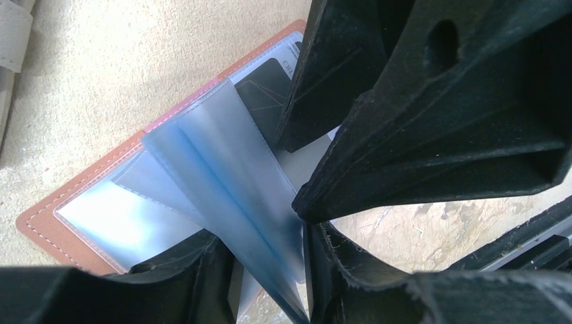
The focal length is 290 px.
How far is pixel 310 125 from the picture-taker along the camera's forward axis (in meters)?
0.132

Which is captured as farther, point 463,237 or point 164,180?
point 463,237

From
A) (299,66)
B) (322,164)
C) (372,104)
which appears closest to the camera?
(372,104)

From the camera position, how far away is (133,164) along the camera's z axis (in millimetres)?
129

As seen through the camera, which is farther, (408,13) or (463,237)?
(463,237)

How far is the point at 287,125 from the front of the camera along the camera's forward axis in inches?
5.10

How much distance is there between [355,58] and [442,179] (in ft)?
0.178

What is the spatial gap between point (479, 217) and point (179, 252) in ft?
0.798

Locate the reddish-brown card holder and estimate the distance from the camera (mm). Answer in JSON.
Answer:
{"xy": [41, 227], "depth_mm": 121}

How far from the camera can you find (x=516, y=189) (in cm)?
8.5

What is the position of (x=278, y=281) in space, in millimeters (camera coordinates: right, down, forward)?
(-5, 48, 120)

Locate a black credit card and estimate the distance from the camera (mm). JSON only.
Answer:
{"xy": [266, 88], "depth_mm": 138}

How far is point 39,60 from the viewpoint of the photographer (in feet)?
0.382

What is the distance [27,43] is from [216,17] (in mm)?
76

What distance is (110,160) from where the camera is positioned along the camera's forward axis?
0.129 metres

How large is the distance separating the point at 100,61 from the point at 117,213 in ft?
0.220

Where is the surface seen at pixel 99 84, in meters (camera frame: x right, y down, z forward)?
(-0.083, -0.034, 0.125)

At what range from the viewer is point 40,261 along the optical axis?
12.2 cm

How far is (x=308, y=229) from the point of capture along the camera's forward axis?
0.121m
